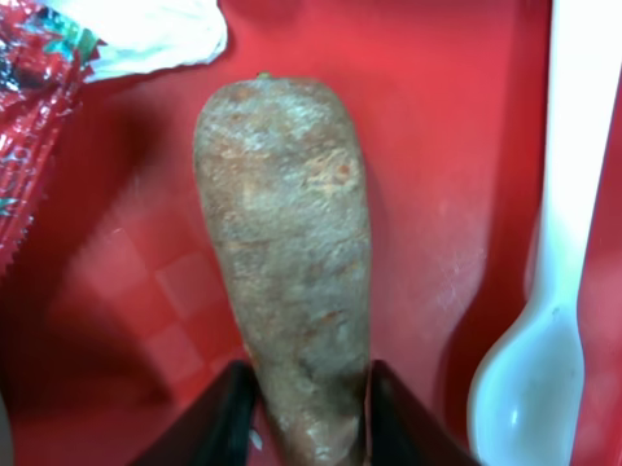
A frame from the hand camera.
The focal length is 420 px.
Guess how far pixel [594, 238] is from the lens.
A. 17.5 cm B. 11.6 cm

B. 11.6 cm

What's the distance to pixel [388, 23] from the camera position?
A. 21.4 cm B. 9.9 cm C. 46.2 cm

B. 9.9 cm

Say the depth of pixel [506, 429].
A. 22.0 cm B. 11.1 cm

B. 11.1 cm

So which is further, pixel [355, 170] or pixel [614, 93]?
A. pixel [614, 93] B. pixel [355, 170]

A. pixel [614, 93]

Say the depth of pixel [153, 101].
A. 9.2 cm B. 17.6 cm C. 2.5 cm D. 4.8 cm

A. 9.2 cm

